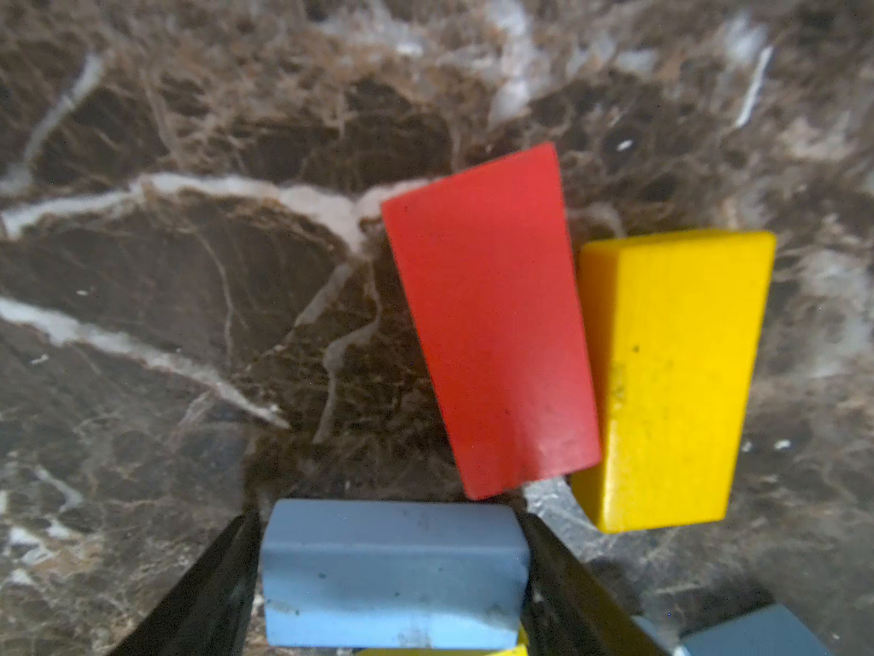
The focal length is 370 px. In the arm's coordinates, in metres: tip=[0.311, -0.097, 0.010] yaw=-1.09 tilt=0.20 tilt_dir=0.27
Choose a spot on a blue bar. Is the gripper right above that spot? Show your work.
Blue bar: at (394, 574)
Spot straight below the gripper: (386, 534)
Gap right in the image ≈ 0.001 m
Gap up in the image ≈ 0.002 m
Image right, in the arm's axes = (cos(yaw), sin(yaw)) = (cos(-1.09), sin(-1.09)) = (0.462, -0.887)
Image up, in the arm's axes = (-sin(yaw), cos(yaw)) = (0.887, 0.462)
Move = gap right · image right + gap up · image up = 0.001 · (0.462, -0.887) + 0.002 · (0.887, 0.462) = (0.002, 0.000) m
New position = tip + move = (0.311, -0.097) + (0.002, 0.000) = (0.313, -0.097) m
Distance to move = √(0.002² + 0.000²) = 0.002 m
Lined up (within 0.02 m)? 0.002 < 0.02, so yes
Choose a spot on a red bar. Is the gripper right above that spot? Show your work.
Red bar: at (490, 318)
Spot straight below the gripper: (386, 534)
Gap right in the image ≈ 0.018 m
Gap up in the image ≈ 0.057 m
Image right, in the arm's axes = (cos(yaw), sin(yaw)) = (cos(-1.09), sin(-1.09)) = (0.462, -0.887)
Image up, in the arm's axes = (-sin(yaw), cos(yaw)) = (0.887, 0.462)
Move = gap right · image right + gap up · image up = 0.018 · (0.462, -0.887) + 0.057 · (0.887, 0.462) = (0.059, 0.010) m
New position = tip + move = (0.311, -0.097) + (0.059, 0.010) = (0.370, -0.087) m
Distance to move = √(0.059² + 0.010²) = 0.060 m
Lined up (within 0.02 m)? 0.060 ≥ 0.02, so no
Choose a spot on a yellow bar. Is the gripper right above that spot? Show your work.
Yellow bar: at (671, 381)
Spot straight below the gripper: (386, 534)
Gap right in the image ≈ 0.055 m
Gap up in the image ≈ 0.045 m
Image right, in the arm's axes = (cos(yaw), sin(yaw)) = (cos(-1.09), sin(-1.09)) = (0.462, -0.887)
Image up, in the arm's axes = (-sin(yaw), cos(yaw)) = (0.887, 0.462)
Move = gap right · image right + gap up · image up = 0.055 · (0.462, -0.887) + 0.045 · (0.887, 0.462) = (0.065, -0.028) m
New position = tip + move = (0.311, -0.097) + (0.065, -0.028) = (0.376, -0.125) m
Distance to move = √(0.065² + (-0.028)²) = 0.071 m
Lined up (within 0.02 m)? 0.071 ≥ 0.02, so no
